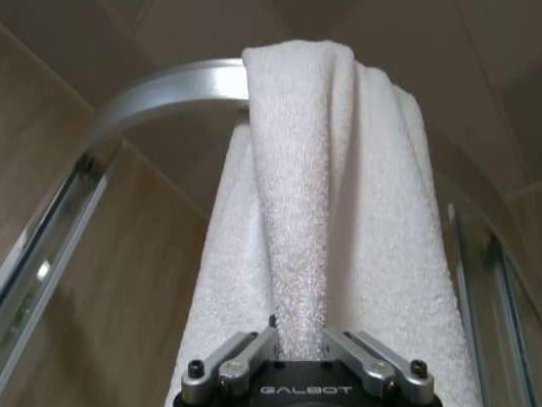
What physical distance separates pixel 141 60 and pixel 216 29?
0.768 ft

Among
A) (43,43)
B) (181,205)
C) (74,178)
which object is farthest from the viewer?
(181,205)

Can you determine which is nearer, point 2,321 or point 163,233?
point 2,321

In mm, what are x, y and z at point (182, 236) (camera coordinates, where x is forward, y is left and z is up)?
(1118, 297, -85)

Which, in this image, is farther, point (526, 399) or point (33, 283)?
point (33, 283)

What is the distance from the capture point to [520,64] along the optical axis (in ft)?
2.232

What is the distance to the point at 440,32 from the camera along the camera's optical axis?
683 millimetres

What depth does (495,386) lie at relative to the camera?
1.262 ft

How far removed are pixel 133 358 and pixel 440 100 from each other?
3.024ft

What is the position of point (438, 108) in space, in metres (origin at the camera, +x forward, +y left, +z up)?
(0.782, -0.399, 0.169)

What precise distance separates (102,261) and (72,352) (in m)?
0.187

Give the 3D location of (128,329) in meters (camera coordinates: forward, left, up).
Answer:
(0.904, 0.390, -0.260)

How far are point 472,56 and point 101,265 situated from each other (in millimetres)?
973

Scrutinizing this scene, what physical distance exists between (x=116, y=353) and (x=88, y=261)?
19.5 centimetres

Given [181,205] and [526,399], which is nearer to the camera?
[526,399]

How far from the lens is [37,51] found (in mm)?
929

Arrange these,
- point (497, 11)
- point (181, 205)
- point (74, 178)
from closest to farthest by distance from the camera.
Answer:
point (74, 178) → point (497, 11) → point (181, 205)

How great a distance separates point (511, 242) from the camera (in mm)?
466

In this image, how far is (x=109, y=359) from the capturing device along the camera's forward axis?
847 mm

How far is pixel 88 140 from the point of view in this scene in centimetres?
49.6

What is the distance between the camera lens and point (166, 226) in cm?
106.6

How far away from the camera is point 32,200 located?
82.0 cm

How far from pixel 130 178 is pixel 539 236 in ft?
3.673
